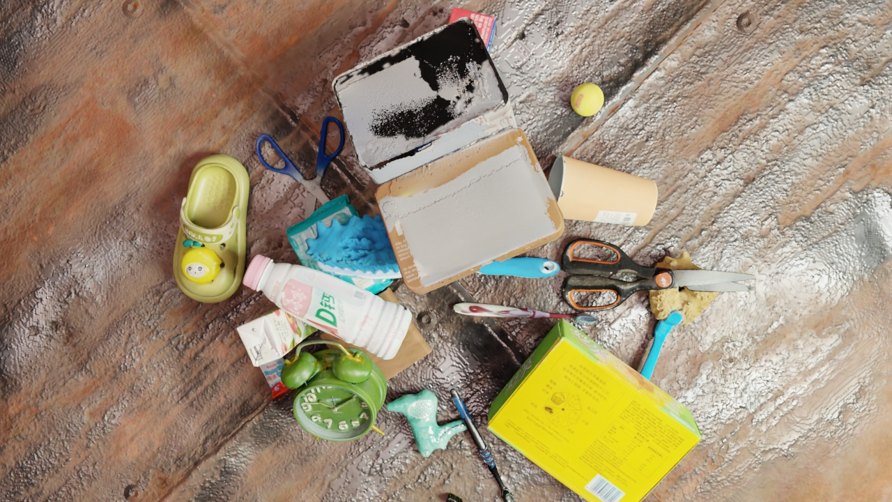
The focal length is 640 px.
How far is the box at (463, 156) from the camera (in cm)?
68.9
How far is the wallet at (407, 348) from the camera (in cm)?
83.6
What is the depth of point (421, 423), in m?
0.82
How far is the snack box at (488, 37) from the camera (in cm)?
79.5
